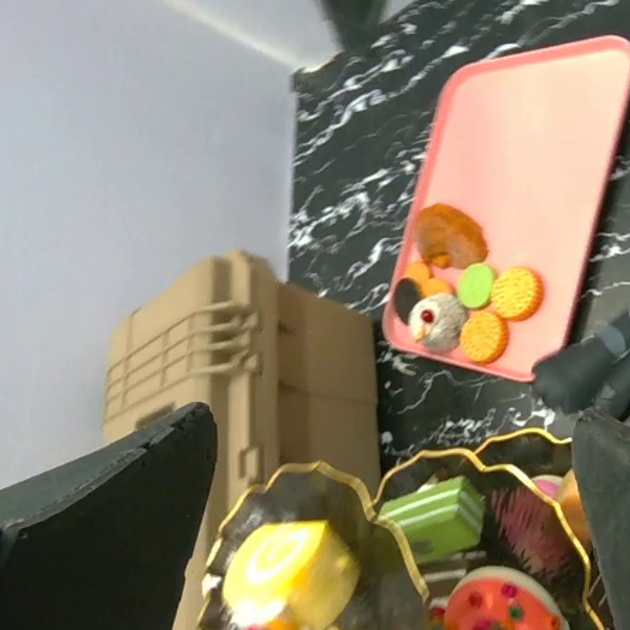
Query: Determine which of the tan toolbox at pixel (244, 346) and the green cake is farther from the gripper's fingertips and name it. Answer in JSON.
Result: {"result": "tan toolbox"}
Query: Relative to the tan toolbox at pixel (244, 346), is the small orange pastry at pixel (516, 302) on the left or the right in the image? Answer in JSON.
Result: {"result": "right"}
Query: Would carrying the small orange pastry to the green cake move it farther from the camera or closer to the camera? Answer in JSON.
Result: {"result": "closer"}
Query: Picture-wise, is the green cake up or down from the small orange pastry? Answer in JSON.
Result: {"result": "down"}
